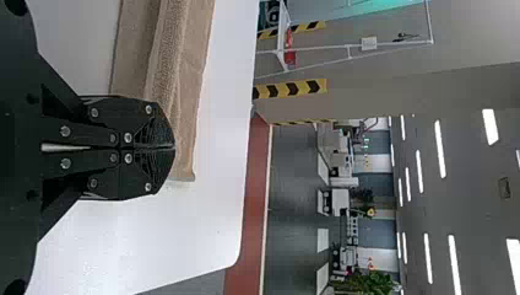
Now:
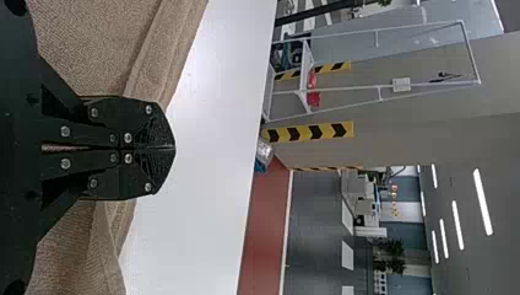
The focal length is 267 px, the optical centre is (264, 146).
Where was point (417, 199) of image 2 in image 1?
[387, 152]
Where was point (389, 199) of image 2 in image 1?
[362, 152]
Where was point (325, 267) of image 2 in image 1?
[303, 214]
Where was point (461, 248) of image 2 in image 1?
[421, 192]
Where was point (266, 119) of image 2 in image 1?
hidden
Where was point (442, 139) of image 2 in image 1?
[401, 93]
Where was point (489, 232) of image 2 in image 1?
[443, 175]
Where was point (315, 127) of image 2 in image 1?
[292, 84]
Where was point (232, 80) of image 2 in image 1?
[235, 53]
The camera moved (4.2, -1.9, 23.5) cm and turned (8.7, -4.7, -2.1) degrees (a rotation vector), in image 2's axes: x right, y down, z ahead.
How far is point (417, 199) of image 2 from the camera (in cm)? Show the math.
Same point in image 1: (387, 152)
Lens distortion: small
Without the rotation = (387, 152) rotated by (-8.7, 4.7, 2.1) degrees = (416, 199)
Shift in x = 416 - 417 = -1 px, too small to triangulate
Estimated depth ~ 1322.2 cm
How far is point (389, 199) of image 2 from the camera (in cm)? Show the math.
Same point in image 1: (362, 152)
Lens distortion: small
Without the rotation = (362, 152) rotated by (-8.7, 4.7, 2.1) degrees = (389, 198)
Shift in y = 198 - 199 = -1 px, too small to triangulate
Estimated depth ~ 1367.1 cm
